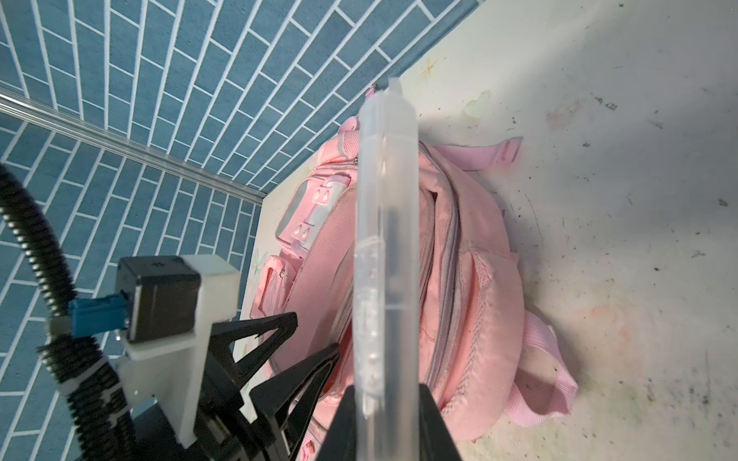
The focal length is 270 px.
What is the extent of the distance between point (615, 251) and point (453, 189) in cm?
12.4

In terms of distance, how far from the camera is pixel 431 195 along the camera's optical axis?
0.248 meters

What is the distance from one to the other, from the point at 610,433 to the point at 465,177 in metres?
0.207

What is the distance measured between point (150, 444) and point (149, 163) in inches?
32.73

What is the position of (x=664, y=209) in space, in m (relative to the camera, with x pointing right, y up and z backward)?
(0.201, 0.014, -0.175)

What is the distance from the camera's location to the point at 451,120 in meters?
0.354

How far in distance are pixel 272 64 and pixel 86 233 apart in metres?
0.571

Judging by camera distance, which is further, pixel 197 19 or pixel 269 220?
pixel 269 220

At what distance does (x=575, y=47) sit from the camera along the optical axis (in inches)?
10.07

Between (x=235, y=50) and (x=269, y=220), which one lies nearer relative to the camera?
(x=235, y=50)

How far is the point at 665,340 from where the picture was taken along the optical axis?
0.157m

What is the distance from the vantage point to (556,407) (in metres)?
0.180

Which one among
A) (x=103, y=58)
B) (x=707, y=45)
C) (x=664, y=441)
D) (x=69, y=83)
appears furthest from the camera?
(x=69, y=83)

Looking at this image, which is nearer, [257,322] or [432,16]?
[257,322]

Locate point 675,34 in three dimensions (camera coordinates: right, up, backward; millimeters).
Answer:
(231, 139, -199)

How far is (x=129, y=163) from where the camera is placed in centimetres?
75.5

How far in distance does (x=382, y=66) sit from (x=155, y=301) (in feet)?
1.649

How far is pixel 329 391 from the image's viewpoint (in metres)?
0.231

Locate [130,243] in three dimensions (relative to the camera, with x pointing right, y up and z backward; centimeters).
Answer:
(-58.4, -3.2, -71.1)

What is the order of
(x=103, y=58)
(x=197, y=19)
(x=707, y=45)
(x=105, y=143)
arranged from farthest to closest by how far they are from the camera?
(x=105, y=143)
(x=103, y=58)
(x=197, y=19)
(x=707, y=45)

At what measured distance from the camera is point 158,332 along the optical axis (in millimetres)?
131

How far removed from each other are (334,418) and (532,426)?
19.9cm

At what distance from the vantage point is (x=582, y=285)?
0.198 meters
